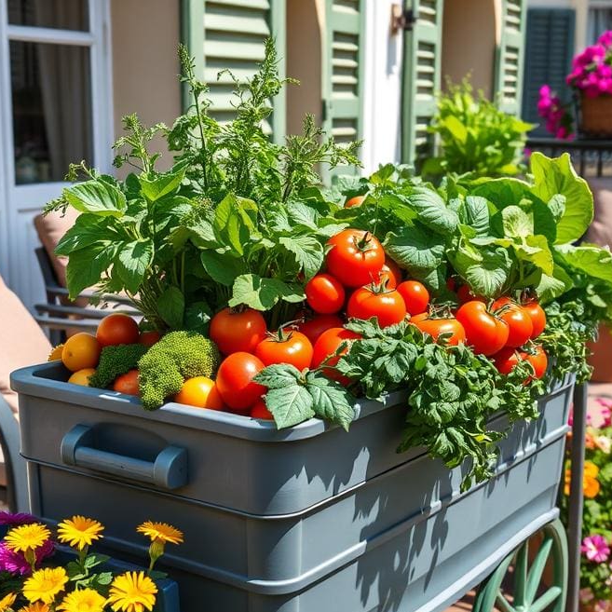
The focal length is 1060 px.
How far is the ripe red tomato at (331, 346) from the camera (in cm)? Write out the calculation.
Opposite edges: (310, 367), (357, 333)
Real size ≈ 8.9 cm
Apparent size = √((357 - 310)² + (367 - 333)²) = 58 px
Distance = focal length · real size / apparent size = 1060 · 8.9 / 58 = 162.7 cm
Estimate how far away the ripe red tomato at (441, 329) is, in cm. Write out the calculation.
Opposite edges: (410, 322), (465, 331)
Real size ≈ 9.0 cm
Apparent size = √((465 - 410)² + (331 - 322)²) = 56 px
Distance = focal length · real size / apparent size = 1060 · 9.0 / 56 = 170.4 cm
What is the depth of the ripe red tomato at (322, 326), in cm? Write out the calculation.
Opposite edges: (305, 335), (337, 316)
Real size ≈ 6.1 cm
Apparent size = √((337 - 305)² + (335 - 316)²) = 37 px
Distance = focal length · real size / apparent size = 1060 · 6.1 / 37 = 174.8 cm
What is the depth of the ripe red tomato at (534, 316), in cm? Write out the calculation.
Opposite edges: (528, 301), (539, 336)
Real size ≈ 6.8 cm
Apparent size = √((539 - 528)² + (336 - 301)²) = 37 px
Distance = focal length · real size / apparent size = 1060 · 6.8 / 37 = 194.8 cm
